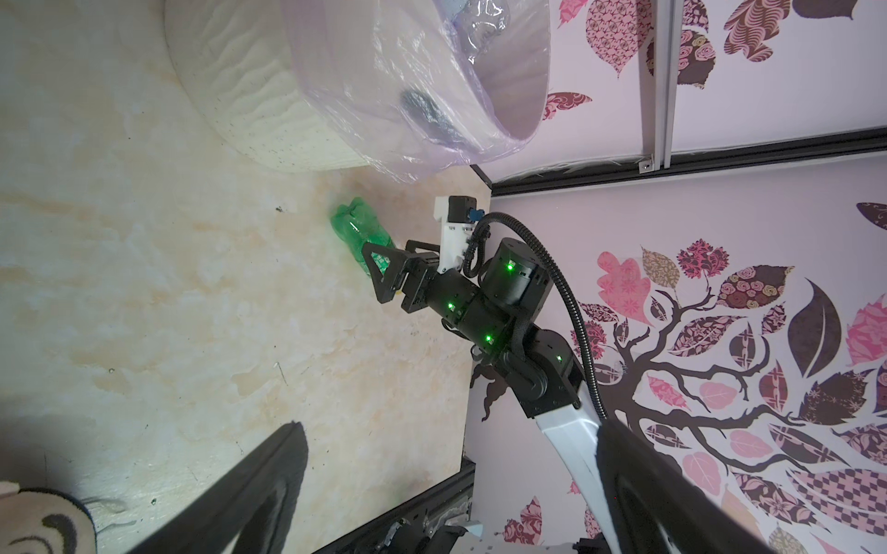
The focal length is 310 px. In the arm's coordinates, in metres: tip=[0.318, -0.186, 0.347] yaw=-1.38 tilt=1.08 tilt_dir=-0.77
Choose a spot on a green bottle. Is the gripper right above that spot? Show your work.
Green bottle: pixel (357, 230)
Going straight down, the gripper lands at: (125, 340)
Offset right in the picture: about 0.217 m
Offset up in the picture: about 0.119 m
Picture right, in the arm's axes = (cos(yaw), sin(yaw)) = (cos(-1.38), sin(-1.38)) = (0.190, -0.982)
Picture up, in the arm's axes = (-sin(yaw), cos(yaw)) = (0.982, 0.190)
Move = offset right * picture right + offset up * picture up = 0.217 * (0.190, -0.982) + 0.119 * (0.982, 0.190) = (0.158, -0.190) m
Target = tip + move = (0.318, -0.186) + (0.158, -0.190) = (0.476, -0.376) m
Distance to move = sqrt(0.158^2 + (-0.190)^2) = 0.247 m
Lined up (within 0.02 m)? 0.247 >= 0.02, so no
